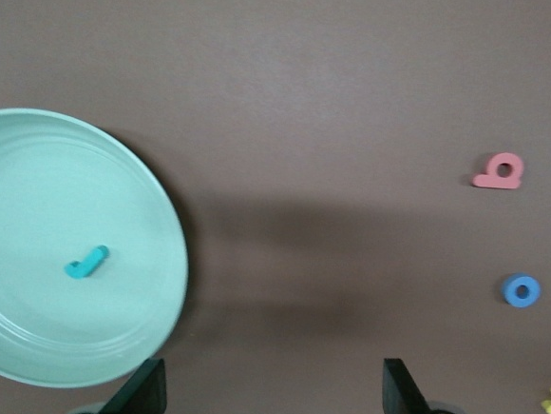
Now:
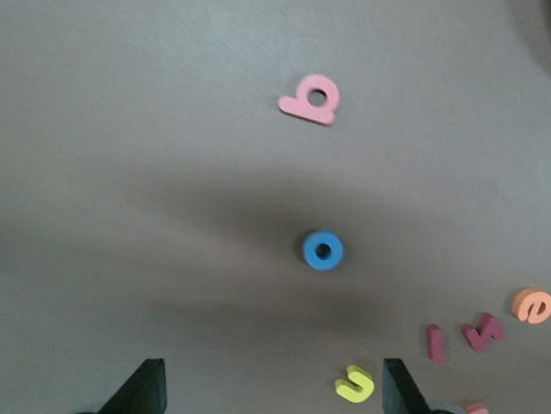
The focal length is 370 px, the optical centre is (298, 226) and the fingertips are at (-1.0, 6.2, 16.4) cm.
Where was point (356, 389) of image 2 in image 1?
out of view
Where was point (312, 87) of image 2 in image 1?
[499, 163]
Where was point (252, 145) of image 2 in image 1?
[450, 216]
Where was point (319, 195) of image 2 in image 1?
[512, 245]
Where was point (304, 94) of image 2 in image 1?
[494, 170]
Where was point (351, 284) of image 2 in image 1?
out of view
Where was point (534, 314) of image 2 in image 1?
out of view
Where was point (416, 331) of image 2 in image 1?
out of view
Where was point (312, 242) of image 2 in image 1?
[511, 284]
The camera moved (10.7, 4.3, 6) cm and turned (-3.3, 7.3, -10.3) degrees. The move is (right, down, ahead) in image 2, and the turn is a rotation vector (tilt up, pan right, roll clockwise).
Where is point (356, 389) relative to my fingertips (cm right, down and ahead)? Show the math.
Same point in image 1: out of view, so can't triangulate
Depth by eye ≈ 26.7 cm
Right of the camera = (x - centre x) · depth / focal length = (356 - 298) · 26.7 / 370 = 4.2 cm
Down from the camera = (y - centre y) · depth / focal length = (389 - 226) · 26.7 / 370 = 11.8 cm
From the fingertips = (right, down, depth) - fingertips = (4.2, 11.8, 26.7) - (-1.0, 6.2, 16.4) = (5.2, 5.6, 10.3) cm
Would closing now pinch that exact spot? no
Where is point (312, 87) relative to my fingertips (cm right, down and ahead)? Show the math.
Same point in image 1: (499, 163)
Lens distortion: small
Corrected for the turn = (499, 163) rotated by (3.3, -7.3, 10.3) degrees = (452, 177)
Shift in x = 452 - 312 = 140 px
Pixels from centre = 452 - 298 = 154 px
Depth = (focal length · move right - pixels from centre · move ahead) / shift = (370 · 10.7 - 154 · 6) / 140 = (3959 - 924) / 140 = 3035 / 140 = 21.7 cm
Right of the camera = (x - centre x) · depth / focal length = (312 - 298) · 21.7 / 370 = 0.8 cm
Down from the camera = (y - centre y) · depth / focal length = (87 - 226) · 21.7 / 370 = -8.2 cm
From the fingertips = (right, down, depth) - fingertips = (0.8, -8.2, 21.7) - (-1.0, 6.2, 16.4) = (1.8, -14.4, 5.3) cm
Would closing now pinch that exact spot? no
